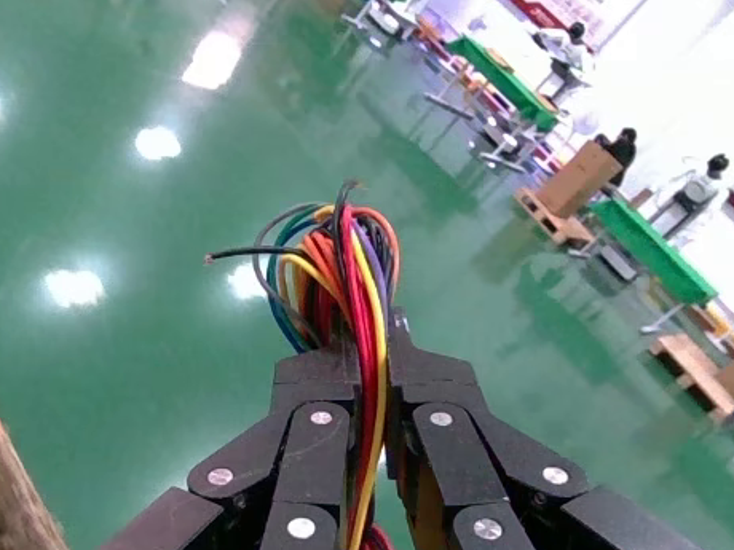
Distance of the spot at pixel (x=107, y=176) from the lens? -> around 8.0ft
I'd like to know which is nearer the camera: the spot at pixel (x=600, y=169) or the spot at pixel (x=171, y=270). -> the spot at pixel (x=171, y=270)
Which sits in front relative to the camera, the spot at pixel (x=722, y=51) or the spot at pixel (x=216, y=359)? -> the spot at pixel (x=216, y=359)
